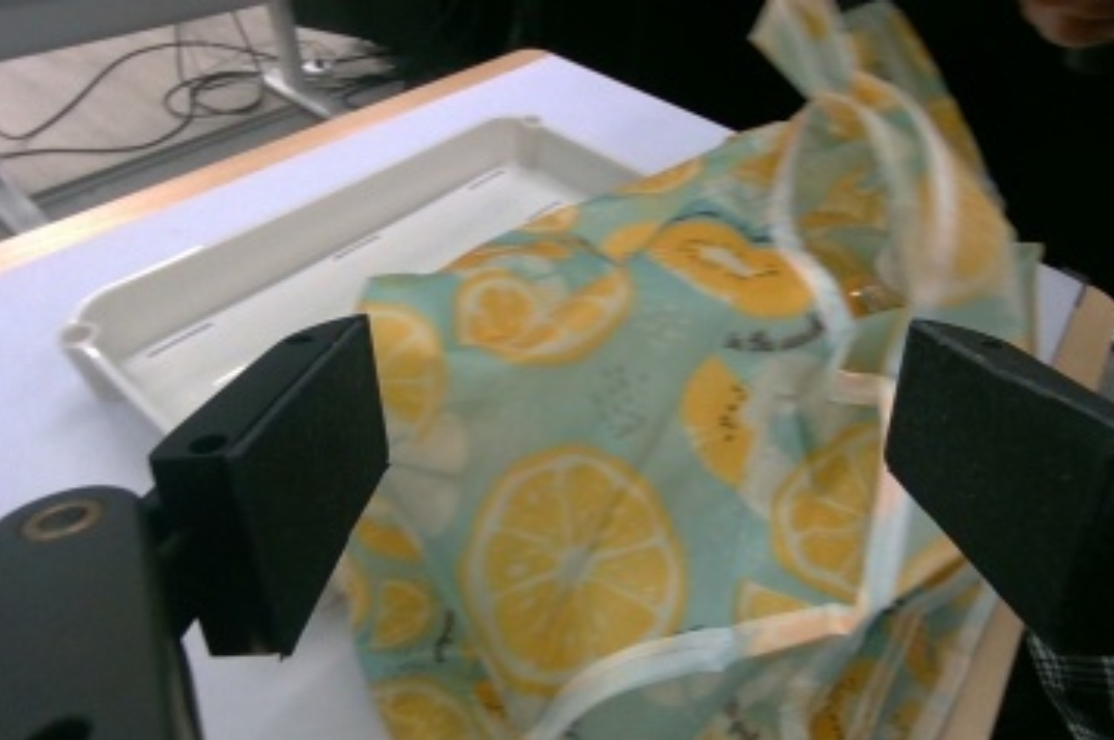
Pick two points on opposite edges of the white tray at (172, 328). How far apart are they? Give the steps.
Physical span ≈ 32.2 cm
Edge pixels: (90, 383), (553, 133)
Apparent span = √((553 − 90)² + (383 − 133)²) = 526 px
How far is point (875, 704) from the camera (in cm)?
23.5
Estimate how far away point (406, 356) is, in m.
0.18
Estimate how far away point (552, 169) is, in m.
0.50
